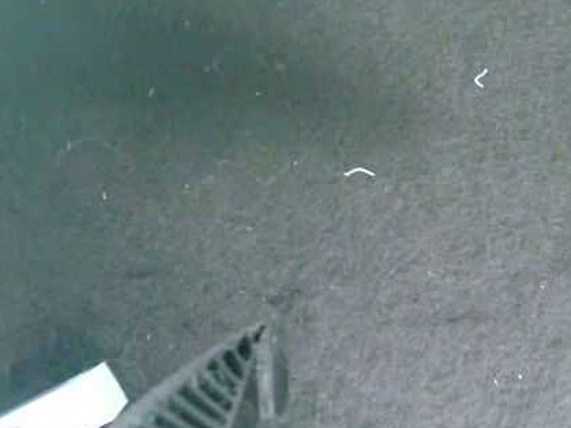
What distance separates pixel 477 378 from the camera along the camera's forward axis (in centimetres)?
19.5

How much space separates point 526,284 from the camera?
0.193 meters

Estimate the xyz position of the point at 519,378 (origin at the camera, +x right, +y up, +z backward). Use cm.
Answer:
(7.6, -5.4, -19.4)

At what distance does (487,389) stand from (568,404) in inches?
1.06

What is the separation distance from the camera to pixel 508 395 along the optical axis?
0.638 feet

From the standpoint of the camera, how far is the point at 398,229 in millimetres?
196

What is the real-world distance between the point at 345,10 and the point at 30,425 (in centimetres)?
16.3

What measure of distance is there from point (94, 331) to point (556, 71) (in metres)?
0.170

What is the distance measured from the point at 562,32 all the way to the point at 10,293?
19.5 cm

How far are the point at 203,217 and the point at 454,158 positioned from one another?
83 millimetres

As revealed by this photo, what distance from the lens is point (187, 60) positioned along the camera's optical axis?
0.200 meters

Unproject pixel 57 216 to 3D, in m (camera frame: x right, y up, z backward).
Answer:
(-0.074, -0.001, -0.206)

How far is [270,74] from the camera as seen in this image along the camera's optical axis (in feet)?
0.650

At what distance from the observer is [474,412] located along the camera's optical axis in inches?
7.70

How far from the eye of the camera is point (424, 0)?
0.193 m

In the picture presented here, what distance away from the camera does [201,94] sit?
0.200 meters

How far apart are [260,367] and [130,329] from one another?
0.096 m

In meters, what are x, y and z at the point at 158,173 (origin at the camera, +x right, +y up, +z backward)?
(-0.041, 0.013, -0.202)
